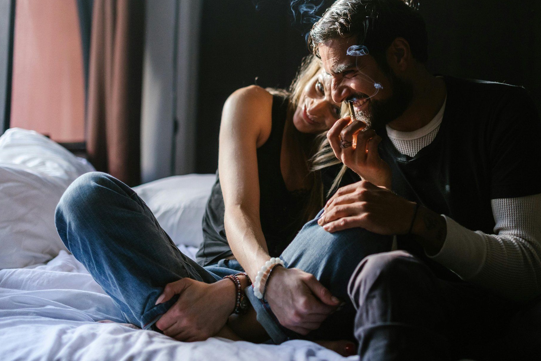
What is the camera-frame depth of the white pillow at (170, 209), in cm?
197.0
